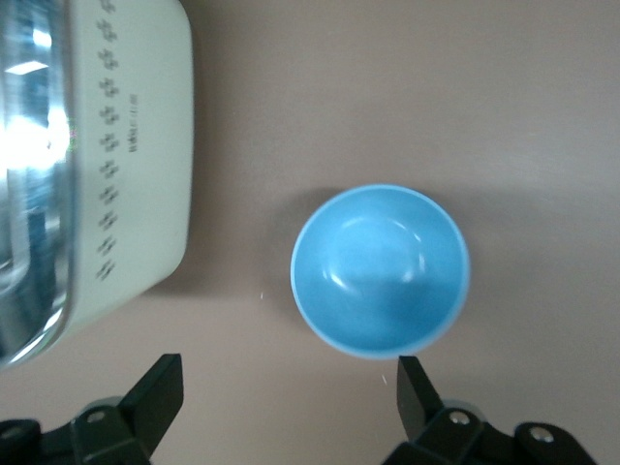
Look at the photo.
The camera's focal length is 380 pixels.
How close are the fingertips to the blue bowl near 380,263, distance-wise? 18.0 cm.
